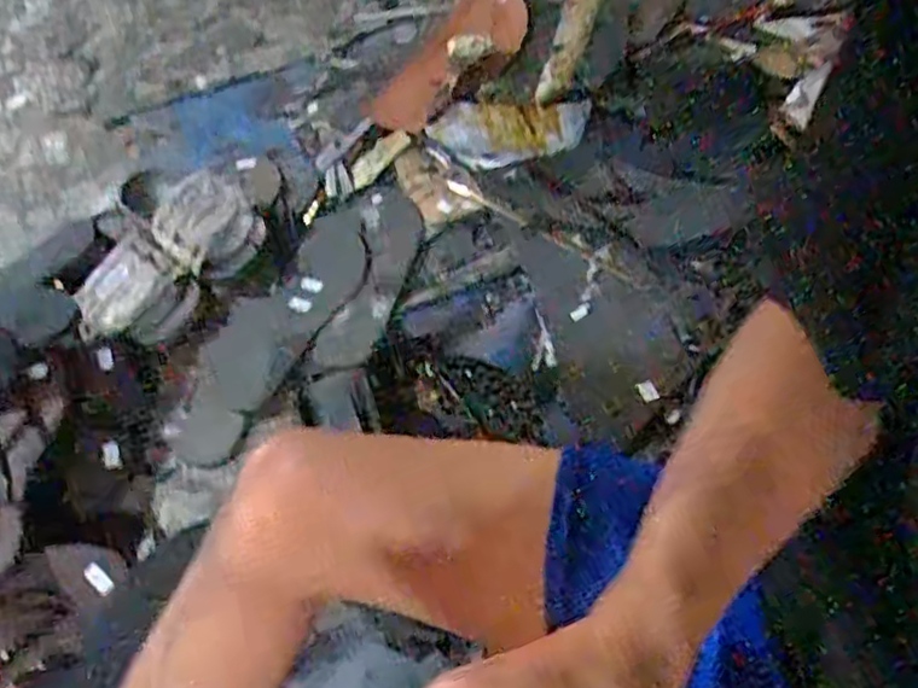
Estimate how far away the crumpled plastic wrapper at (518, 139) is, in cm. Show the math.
Opposite edges: (424, 132), (585, 129)
Real size: about 18.7 cm
Apparent size = sqrt((585 - 424)^2 + (132 - 129)^2) = 161 px
Focal length: about 810 px
Depth = focal length * real size / apparent size = 810 * 18.7 / 161 = 94.1 cm
